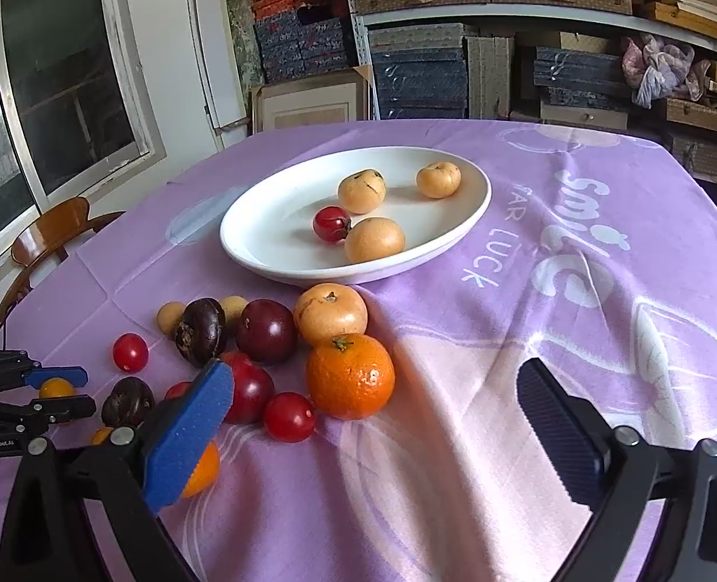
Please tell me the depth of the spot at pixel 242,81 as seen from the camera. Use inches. Looks like 58.1 in.
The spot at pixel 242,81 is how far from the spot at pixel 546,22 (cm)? Close to 144.8 cm.
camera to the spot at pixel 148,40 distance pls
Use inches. Somewhere near 39.3 in.
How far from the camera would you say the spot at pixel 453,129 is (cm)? Maybe 56.7 cm.
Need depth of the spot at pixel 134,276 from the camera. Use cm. 34.9 cm, roughly.
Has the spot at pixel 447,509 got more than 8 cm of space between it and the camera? Yes
